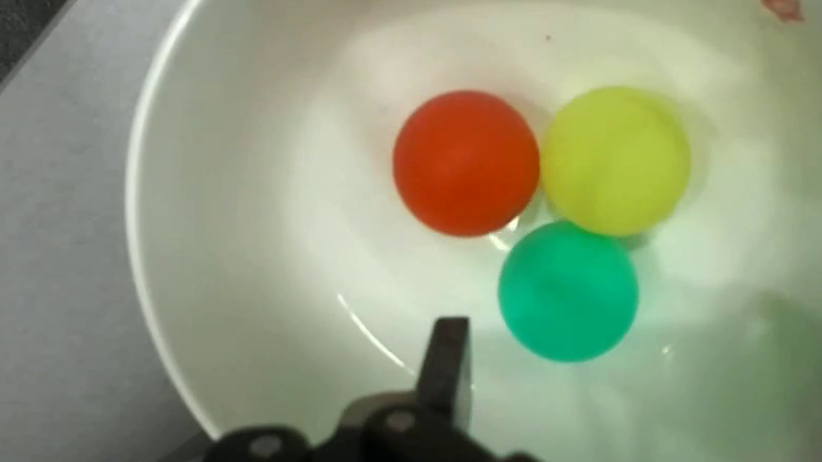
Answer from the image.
Where in the image can you see a yellow ball? It may not be in the frame, in which case answer skip.
Answer: <616, 161>
Give the pixel coordinates of a green ball. It may not be in the frame, in which case answer skip.
Answer: <570, 293>
Where in the image can you see the orange-red ball? It may not be in the frame, in which case answer skip.
Answer: <467, 164>
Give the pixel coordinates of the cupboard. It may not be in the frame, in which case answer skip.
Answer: skip
